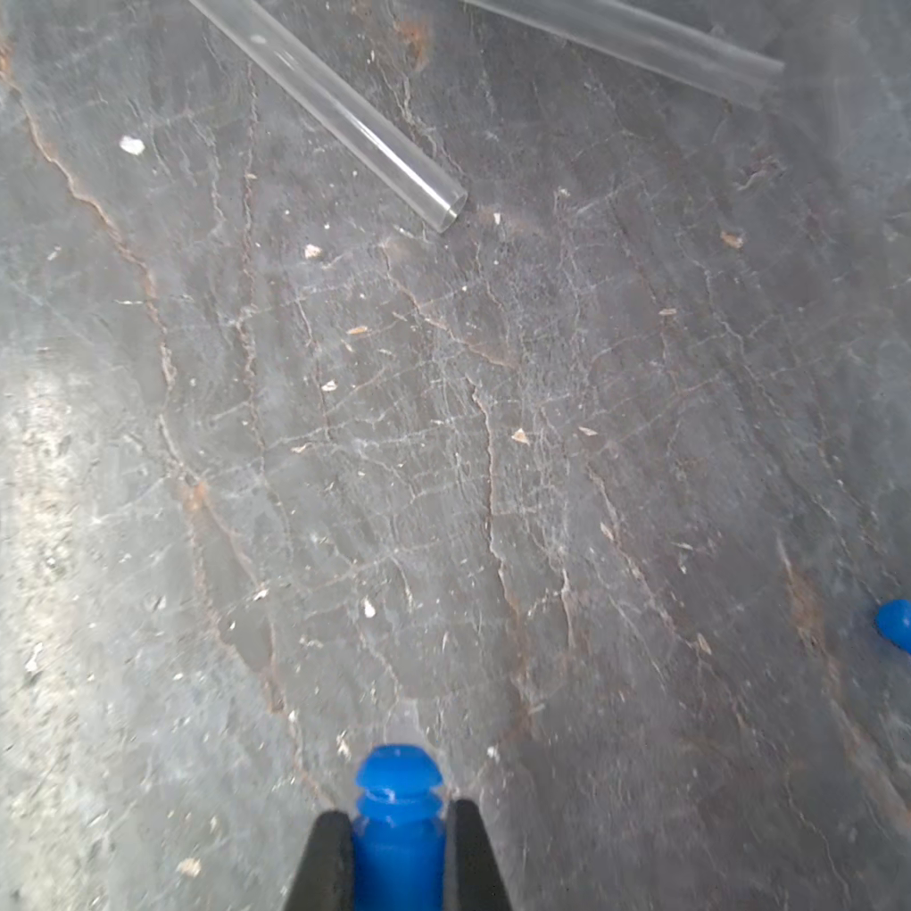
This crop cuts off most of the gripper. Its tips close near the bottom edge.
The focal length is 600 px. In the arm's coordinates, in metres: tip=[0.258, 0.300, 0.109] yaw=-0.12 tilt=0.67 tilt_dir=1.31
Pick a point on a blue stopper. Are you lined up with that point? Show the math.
Blue stopper: at (396, 844)
Going straight down, the gripper lands at: (383, 860)
Error right in the image ≈ 0.001 m
Error up in the image ≈ 0.004 m
Image right, in the arm's axes = (cos(yaw), sin(yaw)) = (cos(-0.12), sin(-0.12)) = (0.993, -0.120)
Image up, in the arm's axes = (-sin(yaw), cos(yaw)) = (0.120, 0.993)
Move = error right × image right + error up × image up = 0.001 × (0.993, -0.120) + 0.004 × (0.120, 0.993) = (0.001, 0.004) m
Target = tip + move = (0.258, 0.300) + (0.001, 0.004) = (0.259, 0.304) m
Length of the move = √(0.001² + 0.004²) = 0.004 m
Lined up (within 0.02 m)? 0.004 < 0.02, so yes
